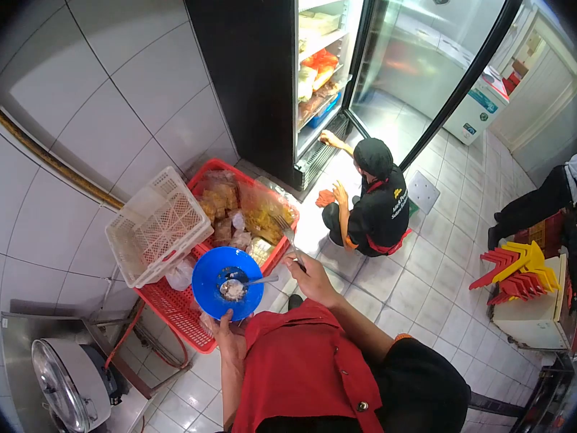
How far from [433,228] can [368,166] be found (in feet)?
3.582

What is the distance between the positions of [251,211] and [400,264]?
3.680 feet

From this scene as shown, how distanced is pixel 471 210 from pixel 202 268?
2257 mm

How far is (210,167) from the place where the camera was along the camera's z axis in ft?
3.656

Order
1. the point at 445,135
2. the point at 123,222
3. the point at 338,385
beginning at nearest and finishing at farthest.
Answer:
the point at 338,385, the point at 123,222, the point at 445,135

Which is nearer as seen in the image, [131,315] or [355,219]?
[355,219]

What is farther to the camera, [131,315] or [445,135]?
[445,135]

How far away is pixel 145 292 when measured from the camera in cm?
111.0

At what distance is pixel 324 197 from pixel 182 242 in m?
1.053

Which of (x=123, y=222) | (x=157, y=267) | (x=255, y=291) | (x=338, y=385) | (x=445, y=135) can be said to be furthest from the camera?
(x=445, y=135)

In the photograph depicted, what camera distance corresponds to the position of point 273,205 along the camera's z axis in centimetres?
106.7

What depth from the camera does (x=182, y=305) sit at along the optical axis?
115.4 cm

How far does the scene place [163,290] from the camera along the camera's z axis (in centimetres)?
116.2

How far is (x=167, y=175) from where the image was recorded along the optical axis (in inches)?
37.02

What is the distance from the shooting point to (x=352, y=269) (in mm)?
1466

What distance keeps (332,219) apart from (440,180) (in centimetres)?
129.4

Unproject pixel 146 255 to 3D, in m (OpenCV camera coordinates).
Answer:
(-0.720, 0.192, 0.946)

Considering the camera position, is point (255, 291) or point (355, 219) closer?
point (255, 291)

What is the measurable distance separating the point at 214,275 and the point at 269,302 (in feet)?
3.255

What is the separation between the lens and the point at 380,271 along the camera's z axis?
4.791ft

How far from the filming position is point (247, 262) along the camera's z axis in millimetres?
483

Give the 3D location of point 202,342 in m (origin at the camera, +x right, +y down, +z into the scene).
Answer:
(-0.436, 0.632, 0.927)

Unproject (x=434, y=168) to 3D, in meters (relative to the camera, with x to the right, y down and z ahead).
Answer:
(1.344, -0.457, 1.700)
